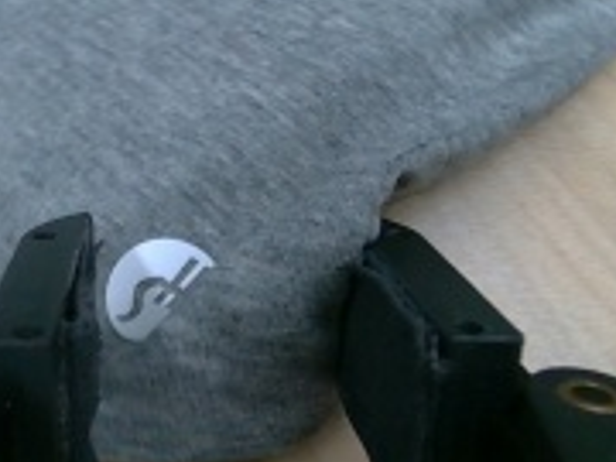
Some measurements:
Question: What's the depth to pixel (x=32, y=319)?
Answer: 7 centimetres.

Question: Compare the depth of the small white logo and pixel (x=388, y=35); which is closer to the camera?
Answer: The small white logo.

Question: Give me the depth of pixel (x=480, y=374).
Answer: 8 centimetres.

